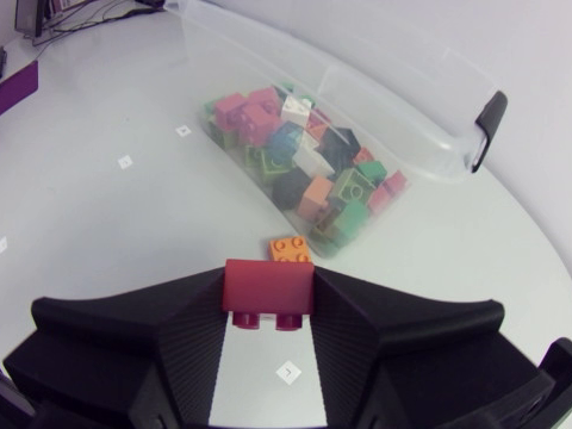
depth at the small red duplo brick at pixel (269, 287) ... 91 mm
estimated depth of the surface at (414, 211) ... 301 mm
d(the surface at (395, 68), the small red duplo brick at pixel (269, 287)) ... 261 mm
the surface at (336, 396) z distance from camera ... 64 mm
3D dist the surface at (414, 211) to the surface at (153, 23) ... 760 mm
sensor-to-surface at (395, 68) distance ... 239 mm
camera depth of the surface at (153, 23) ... 533 mm
